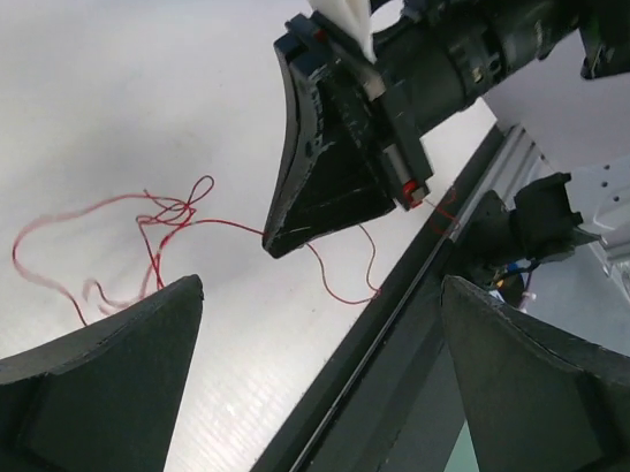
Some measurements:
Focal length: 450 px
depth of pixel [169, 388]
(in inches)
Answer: about 4.7 inches
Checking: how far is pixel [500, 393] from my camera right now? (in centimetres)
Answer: about 9.9 centimetres
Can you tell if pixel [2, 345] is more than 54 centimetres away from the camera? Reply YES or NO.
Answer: NO
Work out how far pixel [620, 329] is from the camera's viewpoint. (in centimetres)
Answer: about 74.5 centimetres
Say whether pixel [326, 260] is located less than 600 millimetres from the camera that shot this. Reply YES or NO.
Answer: YES
